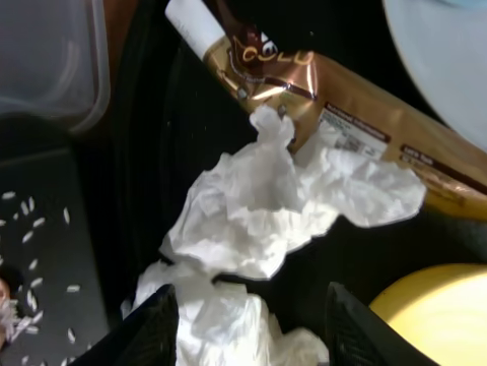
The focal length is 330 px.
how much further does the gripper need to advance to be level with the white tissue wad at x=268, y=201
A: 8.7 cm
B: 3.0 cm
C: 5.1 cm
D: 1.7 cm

B

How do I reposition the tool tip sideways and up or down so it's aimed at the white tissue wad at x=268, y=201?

0.6 cm right, 1.6 cm up.

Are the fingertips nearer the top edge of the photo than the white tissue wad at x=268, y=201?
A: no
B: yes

A

